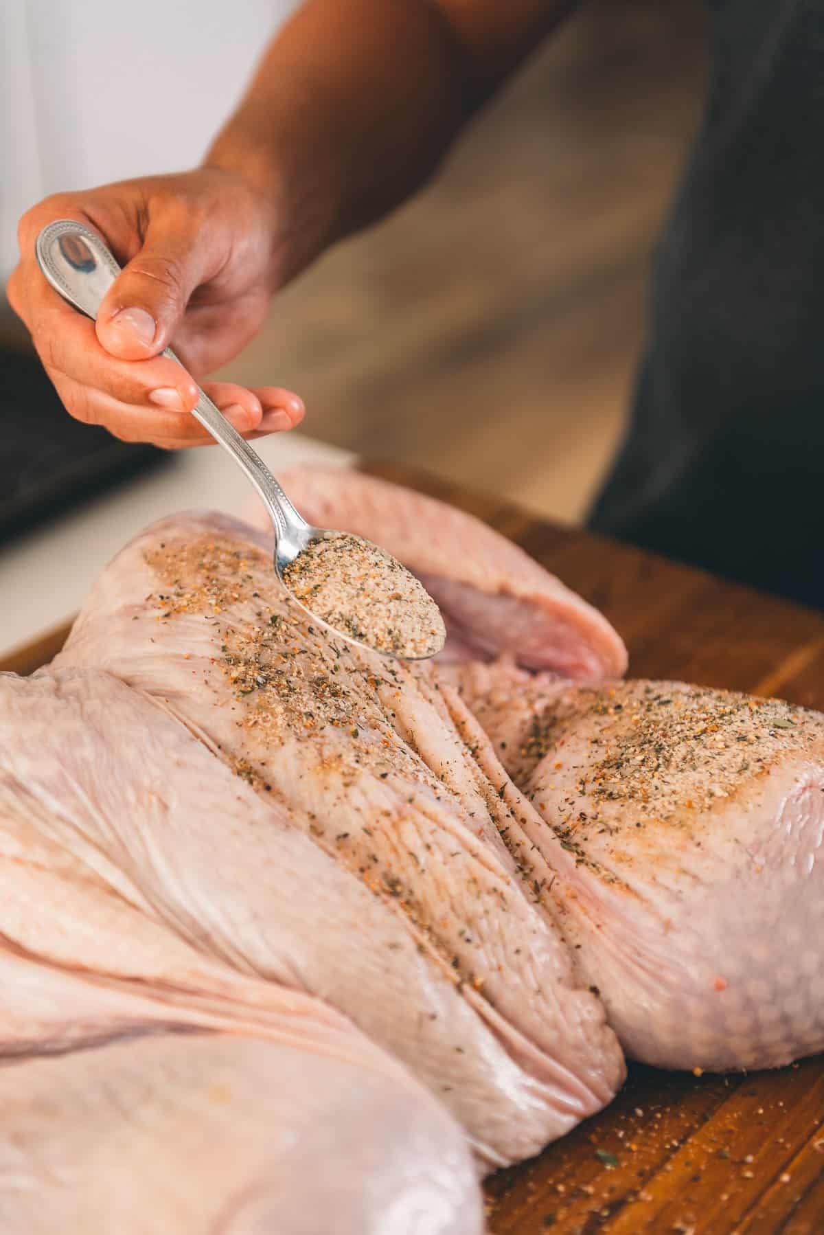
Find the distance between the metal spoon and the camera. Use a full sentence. The metal spoon is at a depth of 590 mm.
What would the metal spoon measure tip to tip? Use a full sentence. At its longest, the metal spoon measures roughly 165 mm.
